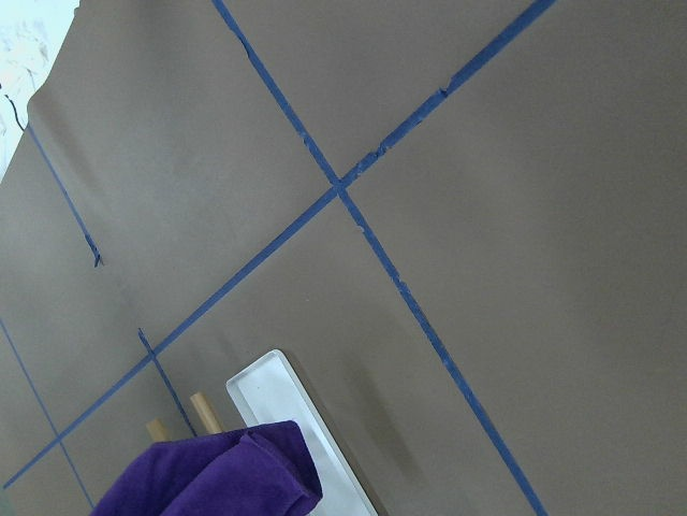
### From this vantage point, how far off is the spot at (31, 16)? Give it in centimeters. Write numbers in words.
Eighty-three centimetres

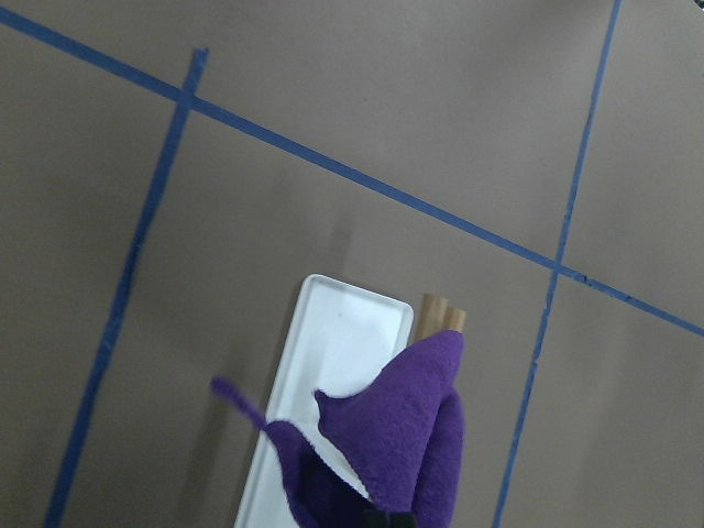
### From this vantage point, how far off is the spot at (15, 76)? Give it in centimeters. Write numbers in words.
Thirty-two centimetres

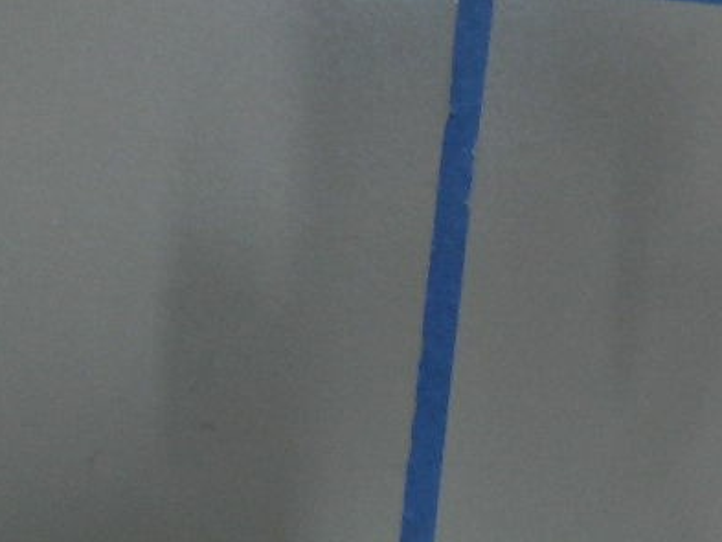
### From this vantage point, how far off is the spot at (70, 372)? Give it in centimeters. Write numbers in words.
Twenty-four centimetres

